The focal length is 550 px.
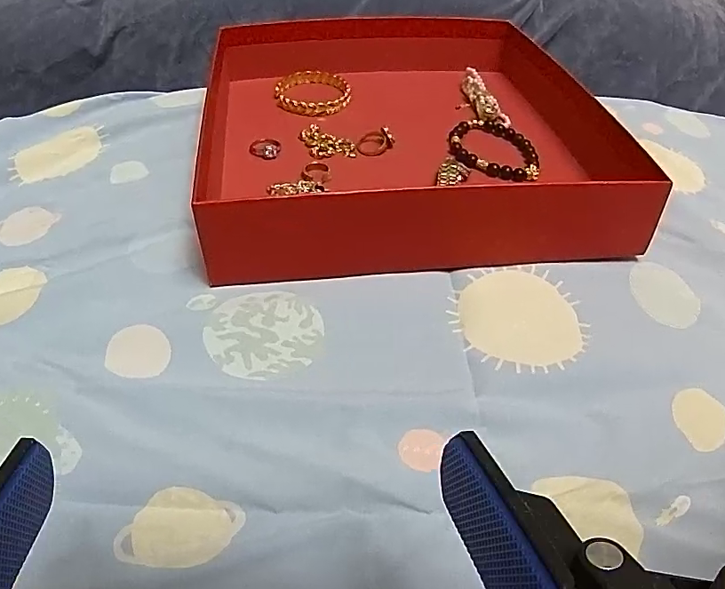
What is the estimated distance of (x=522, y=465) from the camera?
0.200 m

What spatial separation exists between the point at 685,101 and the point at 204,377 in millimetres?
1010

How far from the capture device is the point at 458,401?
8.62 inches

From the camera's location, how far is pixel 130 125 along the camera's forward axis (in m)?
0.356

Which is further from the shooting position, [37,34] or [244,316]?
[37,34]

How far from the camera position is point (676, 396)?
22.6 centimetres

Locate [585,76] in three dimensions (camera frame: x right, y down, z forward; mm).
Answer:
(388, -356, 823)

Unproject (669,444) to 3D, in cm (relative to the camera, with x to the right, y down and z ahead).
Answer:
(13.8, 6.3, 20.8)

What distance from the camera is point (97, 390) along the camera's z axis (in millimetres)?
206

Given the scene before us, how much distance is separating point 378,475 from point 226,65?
0.338 meters

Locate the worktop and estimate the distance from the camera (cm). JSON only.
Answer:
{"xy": [158, 413], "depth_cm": 20.3}

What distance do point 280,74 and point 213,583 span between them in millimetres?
377

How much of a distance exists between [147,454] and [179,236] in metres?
0.128

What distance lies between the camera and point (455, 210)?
24.4cm

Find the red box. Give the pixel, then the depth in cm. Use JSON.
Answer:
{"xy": [425, 226], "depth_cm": 24.9}

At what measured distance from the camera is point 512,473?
198 mm

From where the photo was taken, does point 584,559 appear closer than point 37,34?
Yes

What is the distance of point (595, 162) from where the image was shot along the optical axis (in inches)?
12.78

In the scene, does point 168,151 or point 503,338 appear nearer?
point 503,338
